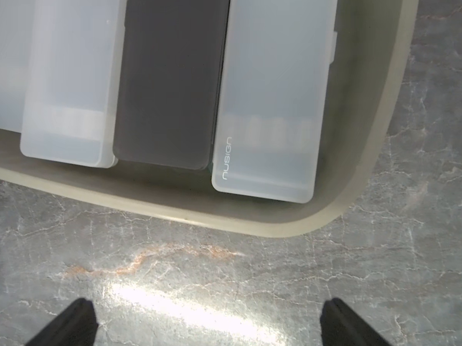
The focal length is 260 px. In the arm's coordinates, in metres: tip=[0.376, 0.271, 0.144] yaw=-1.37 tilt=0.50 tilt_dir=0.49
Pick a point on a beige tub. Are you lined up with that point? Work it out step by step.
Beige tub: pixel (154, 207)
Where the gripper would land: (228, 234)
Gap right in the picture ≈ -0.043 m
Gap up in the picture ≈ 0.027 m
Picture right, in the arm's axes = (cos(yaw), sin(yaw)) = (cos(-1.37), sin(-1.37)) = (0.199, -0.980)
Picture up, in the arm's axes = (-sin(yaw), cos(yaw)) = (0.980, 0.199)
Move = gap right × picture right + gap up × picture up = -0.043 × (0.199, -0.980) + 0.027 × (0.980, 0.199) = (0.018, 0.048) m
New position = tip + move = (0.376, 0.271) + (0.018, 0.048) = (0.394, 0.319) m
Length of the move = √(0.018² + 0.048²) = 0.051 m
Lined up (within 0.02 m)? 0.051 ≥ 0.02, so no
